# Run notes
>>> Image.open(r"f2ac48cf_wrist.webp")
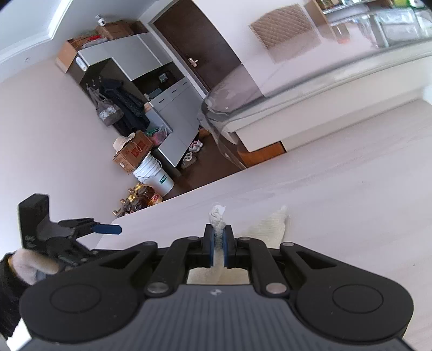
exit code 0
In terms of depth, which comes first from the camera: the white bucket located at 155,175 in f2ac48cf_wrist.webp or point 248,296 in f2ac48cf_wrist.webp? point 248,296 in f2ac48cf_wrist.webp
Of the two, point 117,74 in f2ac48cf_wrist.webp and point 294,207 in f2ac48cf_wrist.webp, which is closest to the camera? point 294,207 in f2ac48cf_wrist.webp
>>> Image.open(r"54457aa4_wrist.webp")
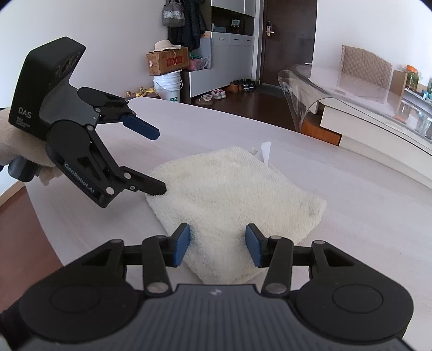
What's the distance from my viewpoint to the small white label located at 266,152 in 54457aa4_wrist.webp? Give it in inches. 9.6 inches
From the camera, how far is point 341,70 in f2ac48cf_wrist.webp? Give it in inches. 6.8 inches
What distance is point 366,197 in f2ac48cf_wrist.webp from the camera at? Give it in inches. 5.9 inches
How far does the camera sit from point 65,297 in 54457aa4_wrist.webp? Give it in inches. 1.6 inches
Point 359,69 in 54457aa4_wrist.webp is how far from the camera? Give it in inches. 40.1 inches
